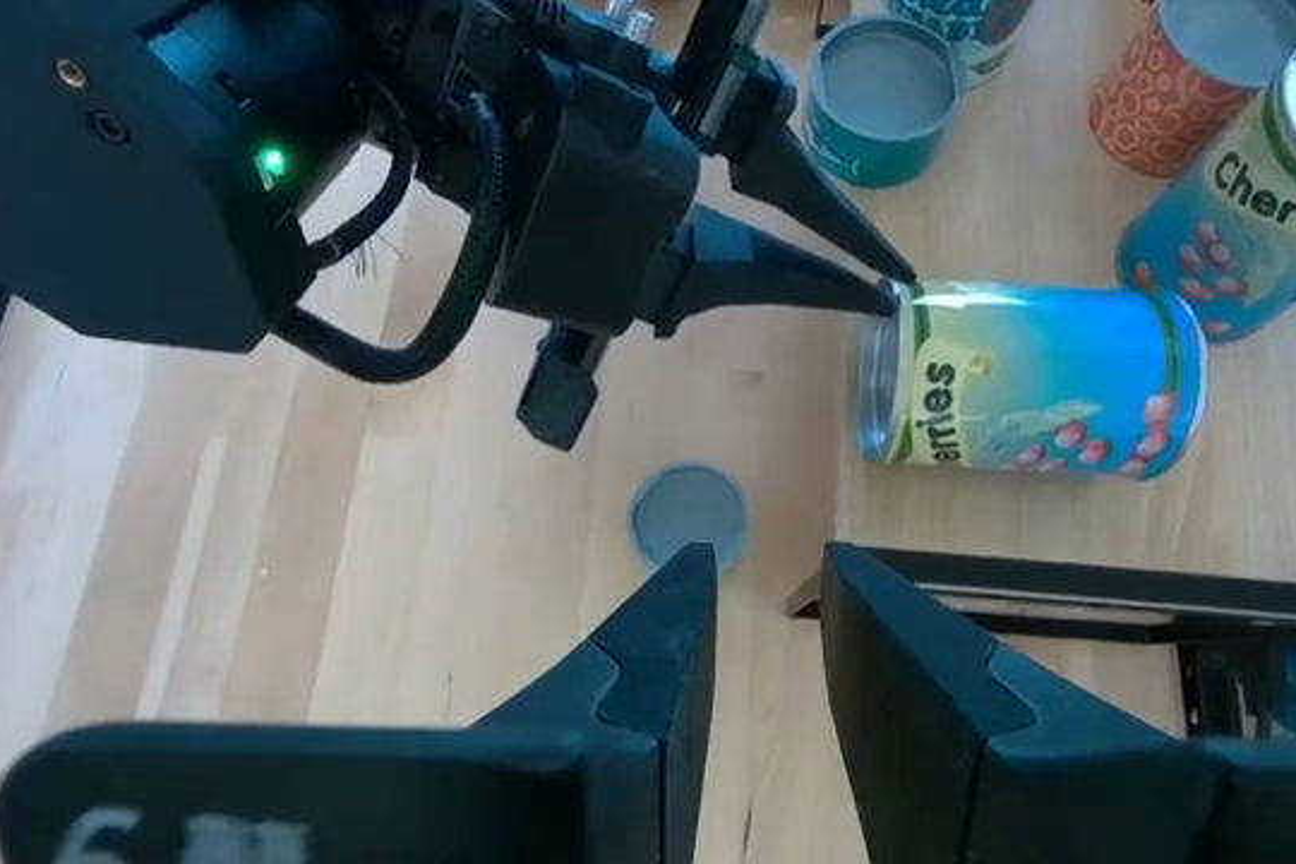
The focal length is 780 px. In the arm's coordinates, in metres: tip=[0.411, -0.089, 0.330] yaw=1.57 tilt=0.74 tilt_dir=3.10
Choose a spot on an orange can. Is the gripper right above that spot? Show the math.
Orange can: at (1208, 49)
Going straight down, the gripper lands at: (689, 709)
Gap right in the picture ~ 0.195 m
Gap up in the picture ~ 0.229 m
Picture right, in the arm's axes = (cos(yaw), sin(yaw)) = (cos(1.57), sin(1.57)) = (0.001, 1.000)
Picture up, in the arm's axes = (-sin(yaw), cos(yaw)) = (-1.000, 0.001)
Move = gap right * picture right + gap up * picture up = 0.195 * (0.001, 1.000) + 0.229 * (-1.000, 0.001) = (-0.229, 0.195) m
New position = tip + move = (0.411, -0.089) + (-0.229, 0.195) = (0.182, 0.106) m
Distance to move = sqrt((-0.229)**2 + 0.195**2) = 0.301 m
Lined up (within 0.02 m)? 0.301 >= 0.02, so no
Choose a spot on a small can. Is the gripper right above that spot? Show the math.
Small can: at (1016, 380)
Going straight down, the gripper lands at: (689, 709)
Gap right in the picture ~ 0.099 m
Gap up in the picture ~ 0.089 m
Picture right, in the arm's axes = (cos(yaw), sin(yaw)) = (cos(1.57), sin(1.57)) = (0.001, 1.000)
Picture up, in the arm's axes = (-sin(yaw), cos(yaw)) = (-1.000, 0.001)
Move = gap right * picture right + gap up * picture up = 0.099 * (0.001, 1.000) + 0.089 * (-1.000, 0.001) = (-0.089, 0.099) m
New position = tip + move = (0.411, -0.089) + (-0.089, 0.099) = (0.322, 0.010) m
Distance to move = sqrt((-0.089)**2 + 0.099**2) = 0.133 m
Lined up (within 0.02 m)? 0.133 >= 0.02, so no
